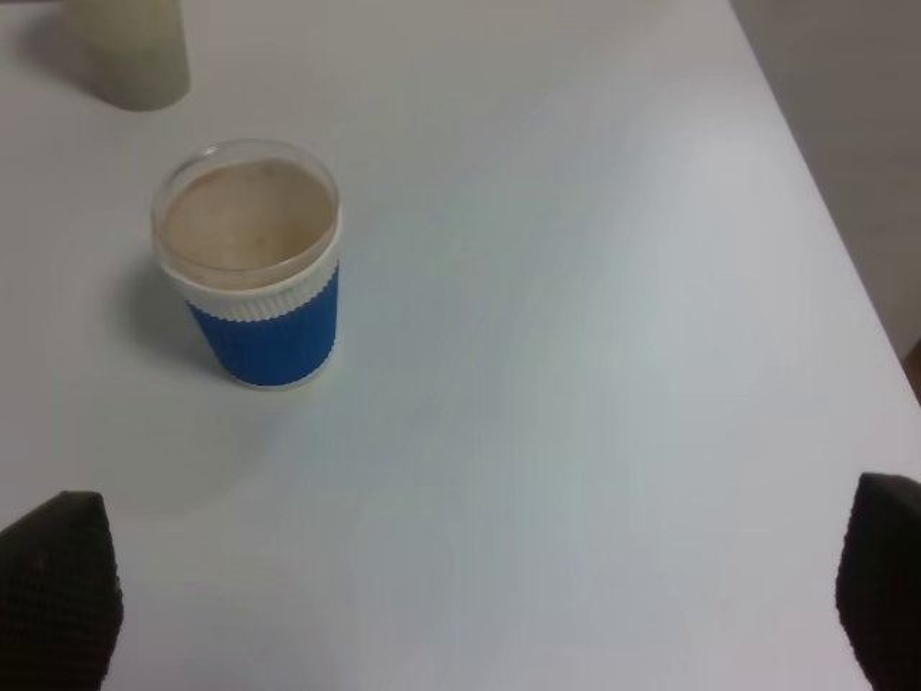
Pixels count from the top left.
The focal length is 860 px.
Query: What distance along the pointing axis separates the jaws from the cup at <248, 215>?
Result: 25.8 cm
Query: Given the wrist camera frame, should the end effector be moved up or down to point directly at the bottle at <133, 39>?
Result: up
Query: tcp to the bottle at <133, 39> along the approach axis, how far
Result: 39.9 cm
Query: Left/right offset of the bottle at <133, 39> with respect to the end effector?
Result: left by 17.7 cm
